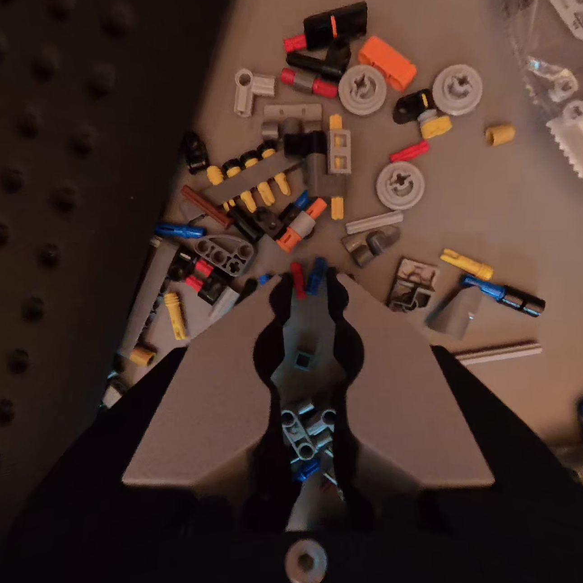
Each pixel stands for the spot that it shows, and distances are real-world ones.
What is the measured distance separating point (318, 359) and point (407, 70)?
4.73 inches

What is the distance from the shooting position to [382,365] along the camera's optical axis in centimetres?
8.7

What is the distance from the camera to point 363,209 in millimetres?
153

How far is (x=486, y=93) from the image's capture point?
0.476 ft

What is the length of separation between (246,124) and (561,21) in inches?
4.97

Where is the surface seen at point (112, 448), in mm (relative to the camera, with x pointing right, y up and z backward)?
(-33, -30, -69)

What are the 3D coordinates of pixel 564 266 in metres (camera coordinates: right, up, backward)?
(0.111, 0.010, -0.142)

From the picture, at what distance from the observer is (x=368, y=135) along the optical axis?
152mm

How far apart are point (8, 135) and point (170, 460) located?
0.148 meters

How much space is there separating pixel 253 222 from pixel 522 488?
0.417 ft

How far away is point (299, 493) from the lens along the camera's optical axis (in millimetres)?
156

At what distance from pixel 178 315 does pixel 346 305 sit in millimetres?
82

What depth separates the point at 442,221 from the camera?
0.486 ft

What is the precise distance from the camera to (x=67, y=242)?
5.65 inches

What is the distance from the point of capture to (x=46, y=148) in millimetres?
145

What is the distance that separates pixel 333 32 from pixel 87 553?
0.562ft

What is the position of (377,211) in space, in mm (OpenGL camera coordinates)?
(37, 33, -152)

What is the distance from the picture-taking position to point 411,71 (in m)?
0.143
